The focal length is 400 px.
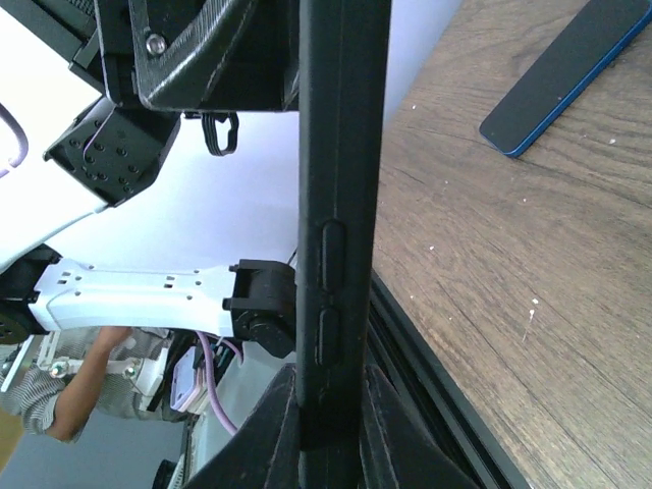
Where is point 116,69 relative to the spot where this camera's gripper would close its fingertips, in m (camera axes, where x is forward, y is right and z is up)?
(0.072, -0.090, 0.109)

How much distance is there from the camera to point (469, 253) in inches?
14.45

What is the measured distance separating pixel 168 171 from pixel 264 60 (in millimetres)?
535

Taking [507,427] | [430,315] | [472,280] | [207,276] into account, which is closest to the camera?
[507,427]

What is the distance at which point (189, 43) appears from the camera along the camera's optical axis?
0.416ft

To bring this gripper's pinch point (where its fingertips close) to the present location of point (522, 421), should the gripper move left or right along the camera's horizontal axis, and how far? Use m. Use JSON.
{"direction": "right", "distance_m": 0.130}

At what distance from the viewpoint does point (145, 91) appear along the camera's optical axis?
0.488 feet

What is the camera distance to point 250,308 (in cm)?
39.1

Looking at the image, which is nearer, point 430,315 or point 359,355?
point 359,355

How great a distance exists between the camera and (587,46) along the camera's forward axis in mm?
331

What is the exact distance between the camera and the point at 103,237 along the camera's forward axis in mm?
673

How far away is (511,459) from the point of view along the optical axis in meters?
0.258

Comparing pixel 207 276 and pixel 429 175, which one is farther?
pixel 429 175

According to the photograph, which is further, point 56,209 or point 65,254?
point 65,254

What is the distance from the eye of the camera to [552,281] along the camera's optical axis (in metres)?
0.284

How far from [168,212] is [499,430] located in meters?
0.592

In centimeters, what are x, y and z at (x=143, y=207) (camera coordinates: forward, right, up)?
(66.5, -30.4, 6.2)

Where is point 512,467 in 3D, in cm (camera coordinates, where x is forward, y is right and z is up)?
(25.6, 12.3, -14.5)

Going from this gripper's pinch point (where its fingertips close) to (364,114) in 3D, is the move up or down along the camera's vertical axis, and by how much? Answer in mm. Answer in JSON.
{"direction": "up", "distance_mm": 52}

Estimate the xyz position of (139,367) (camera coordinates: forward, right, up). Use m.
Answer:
(1.297, -0.607, -0.404)

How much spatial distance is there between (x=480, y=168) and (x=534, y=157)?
62 millimetres

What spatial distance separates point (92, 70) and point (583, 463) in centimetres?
36.4

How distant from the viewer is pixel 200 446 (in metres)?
0.761

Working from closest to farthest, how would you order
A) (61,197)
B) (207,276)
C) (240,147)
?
1. (61,197)
2. (207,276)
3. (240,147)

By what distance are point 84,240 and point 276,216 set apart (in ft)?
1.081

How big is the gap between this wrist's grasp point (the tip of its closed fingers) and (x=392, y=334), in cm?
33.3

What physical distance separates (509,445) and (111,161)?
32.9 centimetres
